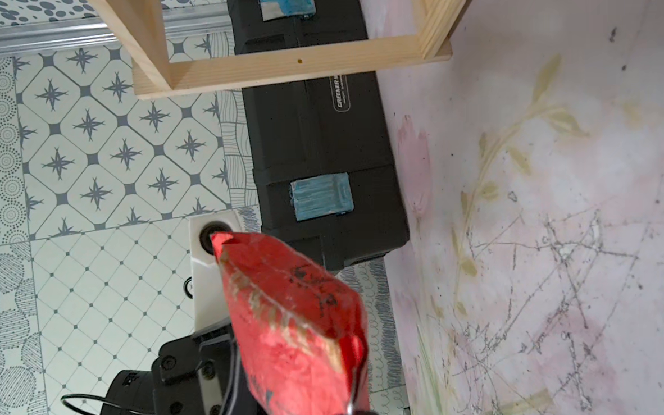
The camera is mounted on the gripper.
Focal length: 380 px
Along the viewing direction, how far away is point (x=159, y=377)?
Roughly 0.220 metres.
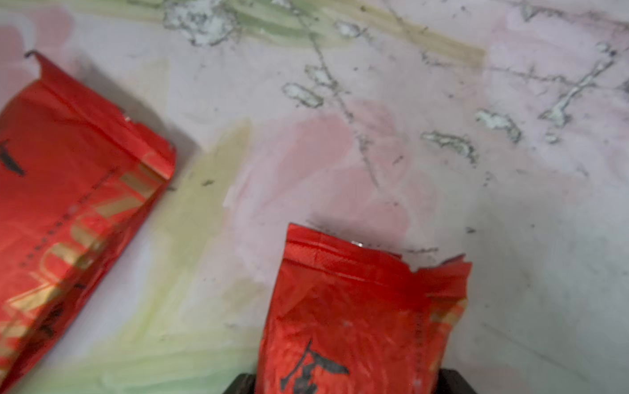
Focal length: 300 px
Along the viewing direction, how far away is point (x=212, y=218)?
Roughly 0.109 metres.
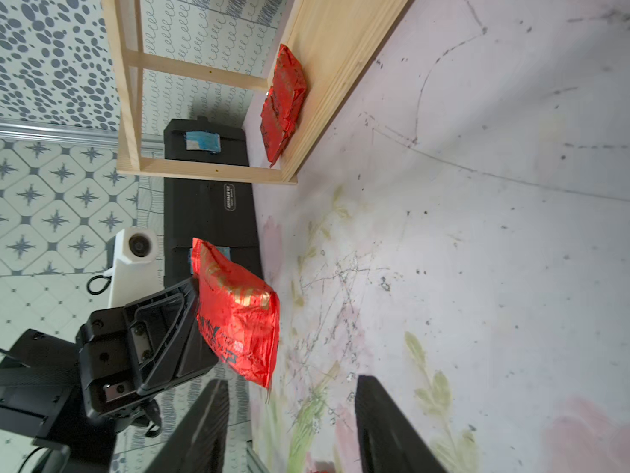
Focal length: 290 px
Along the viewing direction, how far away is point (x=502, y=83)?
Roughly 0.172 metres.
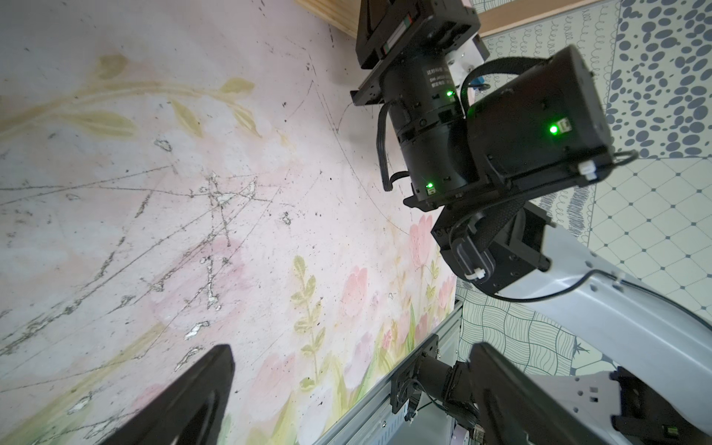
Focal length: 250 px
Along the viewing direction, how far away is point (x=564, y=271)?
Roughly 0.194 metres.
